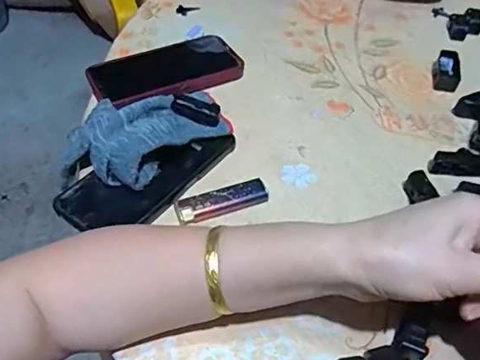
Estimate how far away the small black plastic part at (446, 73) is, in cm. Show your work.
Opposite edges: (446, 49), (446, 92)
Actual size ~ 4.6 cm
Size in pixels = 92 - 49 = 43 px
Focal length ~ 470 px
Distance from the camera = focal length * actual size / size in pixels = 470 * 4.6 / 43 = 50.3 cm
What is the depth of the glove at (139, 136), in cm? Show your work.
Opposite edges: (66, 144), (231, 132)
Actual size ~ 14.8 cm
Size in pixels = sqrt((231 - 66)**2 + (144 - 132)**2) = 165 px
Distance from the camera = focal length * actual size / size in pixels = 470 * 14.8 / 165 = 42.2 cm
